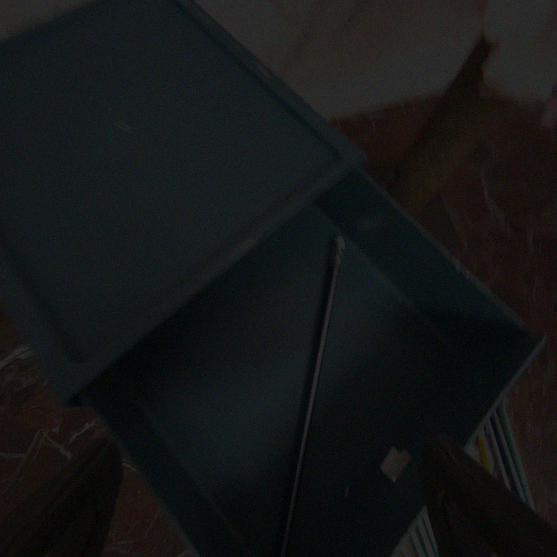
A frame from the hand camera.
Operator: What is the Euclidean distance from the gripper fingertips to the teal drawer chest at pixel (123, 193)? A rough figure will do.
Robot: Approximately 5 inches
